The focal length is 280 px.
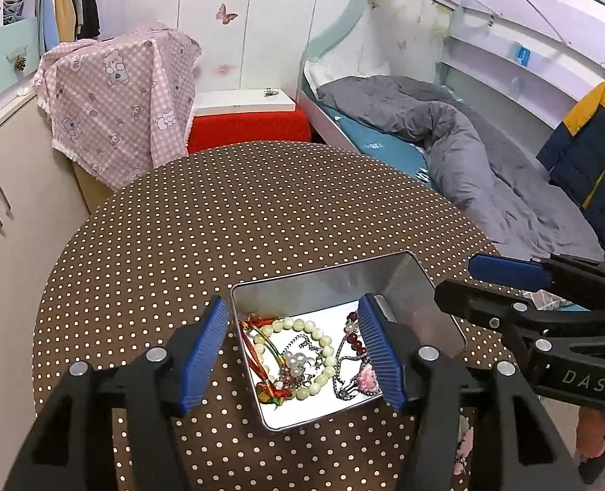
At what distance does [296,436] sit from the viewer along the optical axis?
6.49 inches

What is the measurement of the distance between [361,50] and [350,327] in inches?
72.69

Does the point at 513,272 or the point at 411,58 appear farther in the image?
the point at 411,58

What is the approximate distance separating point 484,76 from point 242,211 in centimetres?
198.4

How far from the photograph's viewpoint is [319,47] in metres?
1.38

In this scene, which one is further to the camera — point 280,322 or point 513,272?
point 280,322

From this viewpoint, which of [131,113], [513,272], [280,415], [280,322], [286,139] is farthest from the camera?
[286,139]

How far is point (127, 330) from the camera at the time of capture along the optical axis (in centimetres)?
19.3

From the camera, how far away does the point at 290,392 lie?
0.18 metres

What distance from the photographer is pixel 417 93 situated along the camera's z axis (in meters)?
1.31

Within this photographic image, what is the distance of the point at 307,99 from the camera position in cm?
148.1

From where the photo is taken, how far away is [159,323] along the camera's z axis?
0.20m

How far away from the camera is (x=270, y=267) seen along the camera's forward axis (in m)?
0.27

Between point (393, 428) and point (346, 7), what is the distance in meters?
1.90

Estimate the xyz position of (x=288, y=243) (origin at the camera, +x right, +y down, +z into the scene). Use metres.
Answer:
(-0.014, -0.002, 0.287)

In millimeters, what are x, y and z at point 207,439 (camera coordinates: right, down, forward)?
(-64, 136, 152)

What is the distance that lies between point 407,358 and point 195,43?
155.2cm

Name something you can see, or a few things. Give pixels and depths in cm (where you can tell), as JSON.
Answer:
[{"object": "tin", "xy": [322, 282], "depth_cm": 20.0}, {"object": "pale bead bracelet", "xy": [313, 352]}]
